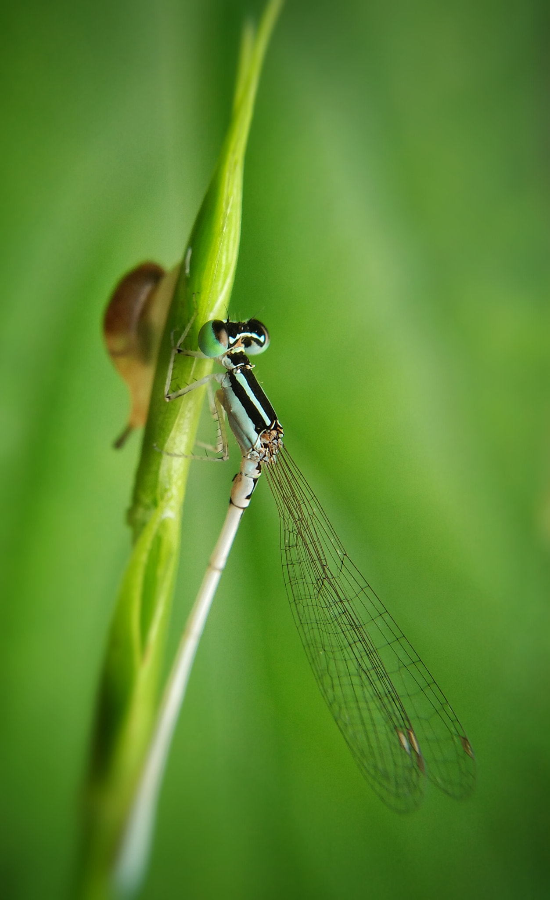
distance camera to the damselfly located at [332, 596] (inches) = 1.1
